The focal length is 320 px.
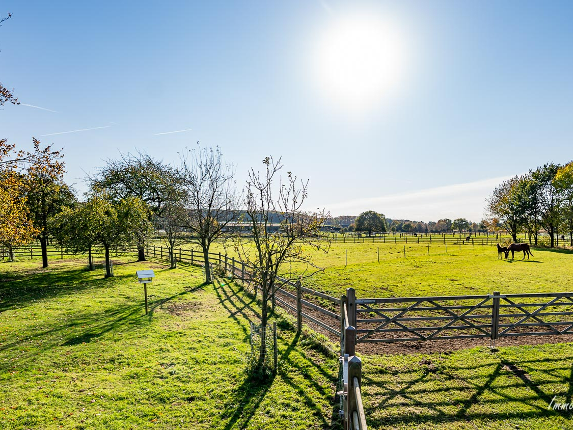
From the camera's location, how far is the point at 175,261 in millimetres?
26188

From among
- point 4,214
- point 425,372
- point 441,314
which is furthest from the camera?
point 441,314

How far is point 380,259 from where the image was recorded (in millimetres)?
27961

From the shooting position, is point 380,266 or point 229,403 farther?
point 380,266

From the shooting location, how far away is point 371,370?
275 inches

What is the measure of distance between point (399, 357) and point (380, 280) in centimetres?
1021

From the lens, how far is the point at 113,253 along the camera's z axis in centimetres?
3290

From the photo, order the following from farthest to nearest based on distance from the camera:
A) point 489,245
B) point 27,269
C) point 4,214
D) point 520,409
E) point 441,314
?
point 489,245
point 27,269
point 441,314
point 4,214
point 520,409

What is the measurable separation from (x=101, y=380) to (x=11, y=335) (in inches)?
201

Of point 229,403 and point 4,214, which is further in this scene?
point 4,214

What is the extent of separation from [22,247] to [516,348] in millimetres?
38916

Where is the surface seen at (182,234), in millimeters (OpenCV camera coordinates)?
(-7831, 1483, 23638)

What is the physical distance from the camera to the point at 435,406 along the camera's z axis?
5.57 m

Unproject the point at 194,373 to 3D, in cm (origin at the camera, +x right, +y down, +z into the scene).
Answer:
(-205, 351, 701)

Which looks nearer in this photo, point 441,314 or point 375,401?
point 375,401

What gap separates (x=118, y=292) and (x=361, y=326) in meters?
11.5

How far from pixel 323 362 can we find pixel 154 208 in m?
26.7

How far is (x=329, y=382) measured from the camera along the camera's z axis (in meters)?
6.59

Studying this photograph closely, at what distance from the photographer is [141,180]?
29.7 metres

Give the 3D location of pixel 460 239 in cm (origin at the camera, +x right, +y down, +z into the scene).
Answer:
(2734, 385, 5169)

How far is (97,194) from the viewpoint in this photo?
2559 centimetres

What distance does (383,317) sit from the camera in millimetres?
7623

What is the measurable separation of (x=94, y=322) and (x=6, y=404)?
5141 mm
